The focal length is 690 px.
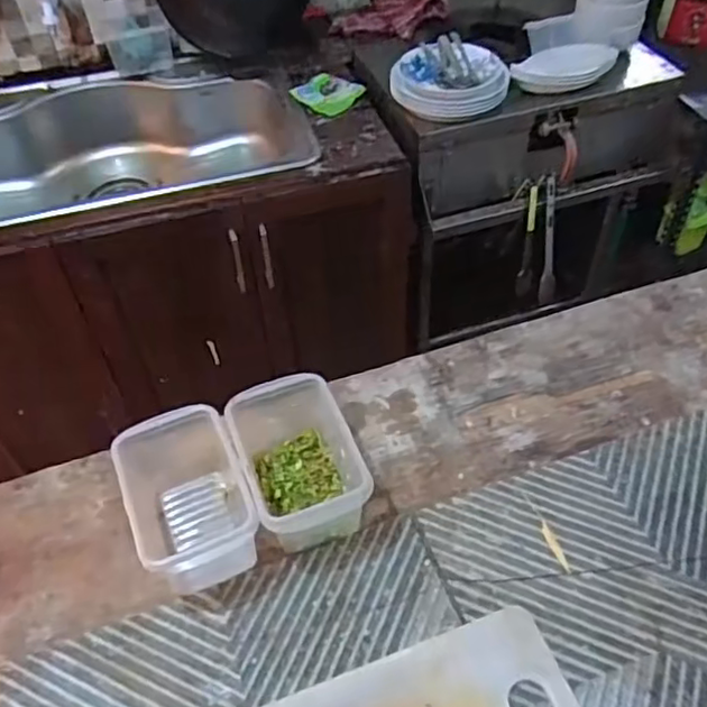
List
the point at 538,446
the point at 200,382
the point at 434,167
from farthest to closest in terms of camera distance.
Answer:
the point at 200,382 > the point at 434,167 > the point at 538,446

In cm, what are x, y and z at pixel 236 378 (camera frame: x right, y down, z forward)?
(-25.7, 5.5, 150.6)

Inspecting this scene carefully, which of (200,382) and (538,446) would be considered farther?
(200,382)

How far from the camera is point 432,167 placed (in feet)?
4.390

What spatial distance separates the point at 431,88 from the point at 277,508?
0.939 m

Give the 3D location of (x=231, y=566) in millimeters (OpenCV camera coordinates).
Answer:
(-117, 204, 659)

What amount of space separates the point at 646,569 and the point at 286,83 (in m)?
1.207

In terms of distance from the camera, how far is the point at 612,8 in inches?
51.20

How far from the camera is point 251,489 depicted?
2.027ft

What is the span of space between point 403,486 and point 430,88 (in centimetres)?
88.6

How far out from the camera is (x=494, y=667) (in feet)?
1.927

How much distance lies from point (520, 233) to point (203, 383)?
752 mm

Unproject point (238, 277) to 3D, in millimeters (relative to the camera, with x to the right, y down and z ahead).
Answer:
(-224, -147, 1336)

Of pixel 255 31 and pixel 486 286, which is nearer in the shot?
pixel 255 31

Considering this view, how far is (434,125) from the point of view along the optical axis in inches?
51.58

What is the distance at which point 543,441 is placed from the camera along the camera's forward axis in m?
0.739

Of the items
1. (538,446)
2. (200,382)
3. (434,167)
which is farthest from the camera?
(200,382)

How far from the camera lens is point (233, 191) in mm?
1254

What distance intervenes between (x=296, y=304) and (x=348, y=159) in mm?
313

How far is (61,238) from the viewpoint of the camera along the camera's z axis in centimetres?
116.8

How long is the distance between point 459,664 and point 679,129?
4.003 feet

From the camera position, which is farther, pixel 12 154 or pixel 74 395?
pixel 12 154

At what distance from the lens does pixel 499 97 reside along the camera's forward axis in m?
1.310
